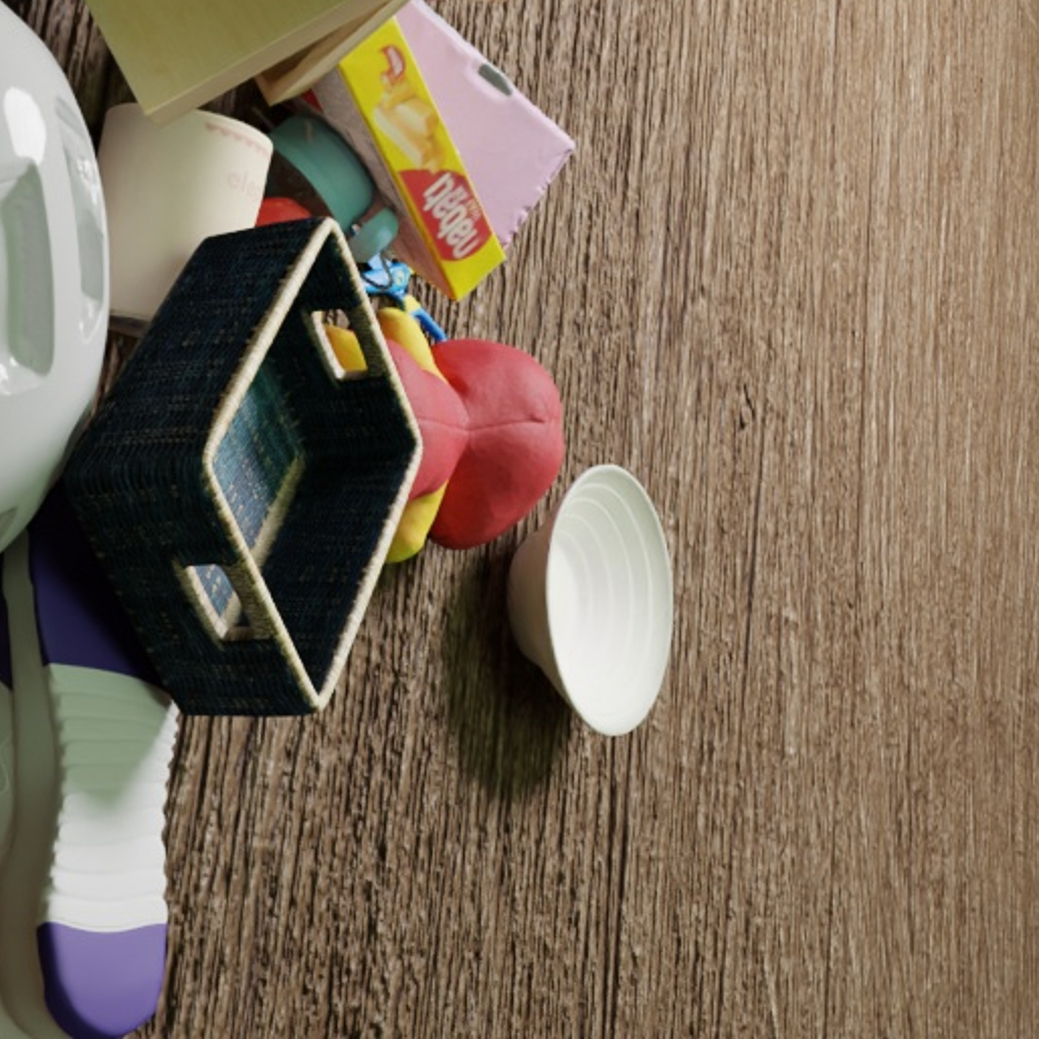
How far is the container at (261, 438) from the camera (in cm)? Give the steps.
Opposite edges: (333, 221), (160, 686)
Real size: about 22.1 cm
Size in the image = sqrt((333 - 160)^2 + (686 - 221)^2) = 496 px
Focal length: about 1850 px
Depth = focal length * real size / size in the image = 1850 * 22.1 / 496 = 82.4 cm
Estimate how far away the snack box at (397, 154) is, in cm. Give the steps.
Opposite edges: (350, 49), (471, 293)
Real size: about 14.9 cm
Size in the image = sqrt((471 - 350)^2 + (293 - 49)^2) = 272 px
Depth = focal length * real size / size in the image = 1850 * 14.9 / 272 = 101.3 cm
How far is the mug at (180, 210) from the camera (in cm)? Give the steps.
Opposite edges: (137, 105), (137, 333)
Real size: about 11.4 cm
Size in the image = 333 - 105 = 228 px
Depth = focal length * real size / size in the image = 1850 * 11.4 / 228 = 92.5 cm
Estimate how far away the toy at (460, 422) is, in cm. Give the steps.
Opposite edges: (382, 297), (454, 550)
Real size: about 15.3 cm
Size in the image = sqrt((454 - 382)^2 + (550 - 297)^2) = 263 px
Depth = focal length * real size / size in the image = 1850 * 15.3 / 263 = 107.6 cm
